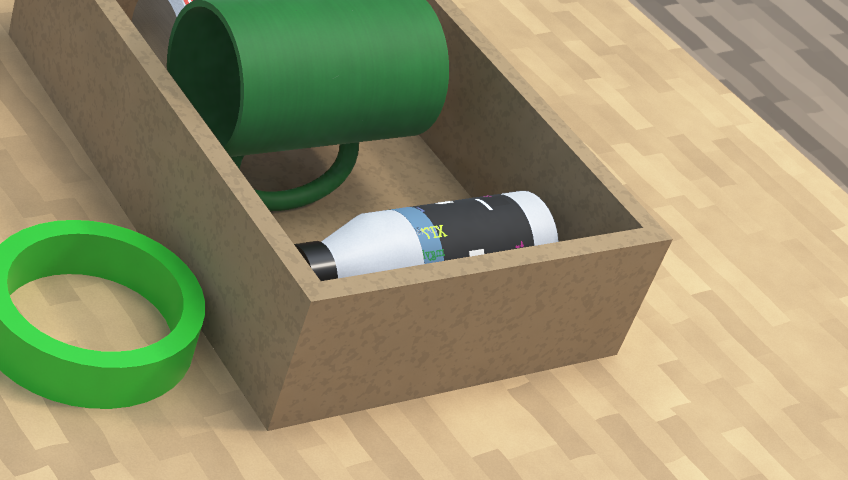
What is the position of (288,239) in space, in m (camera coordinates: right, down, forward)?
(-0.057, 0.000, 0.747)

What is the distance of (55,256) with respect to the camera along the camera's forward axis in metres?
0.793

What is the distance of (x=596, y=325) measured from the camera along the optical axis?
0.848 meters

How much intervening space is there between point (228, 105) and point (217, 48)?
0.028m

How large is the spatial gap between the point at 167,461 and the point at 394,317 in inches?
4.44

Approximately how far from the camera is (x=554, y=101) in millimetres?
1049

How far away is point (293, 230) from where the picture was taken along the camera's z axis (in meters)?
0.873

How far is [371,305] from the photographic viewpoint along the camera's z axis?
74.3 cm

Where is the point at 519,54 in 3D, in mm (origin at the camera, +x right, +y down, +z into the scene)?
(58, -113, 1081)

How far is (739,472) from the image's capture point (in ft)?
2.736

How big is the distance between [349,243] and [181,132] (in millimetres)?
91

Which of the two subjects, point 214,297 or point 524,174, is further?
point 524,174

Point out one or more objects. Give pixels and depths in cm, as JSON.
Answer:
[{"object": "mug", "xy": [310, 77], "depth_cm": 81.3}]

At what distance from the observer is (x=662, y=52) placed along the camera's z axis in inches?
44.75

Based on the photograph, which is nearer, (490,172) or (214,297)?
(214,297)

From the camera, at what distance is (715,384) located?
2.892 ft

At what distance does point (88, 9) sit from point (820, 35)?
230.7cm

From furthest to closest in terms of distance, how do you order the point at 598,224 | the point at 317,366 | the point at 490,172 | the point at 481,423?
the point at 490,172
the point at 598,224
the point at 481,423
the point at 317,366
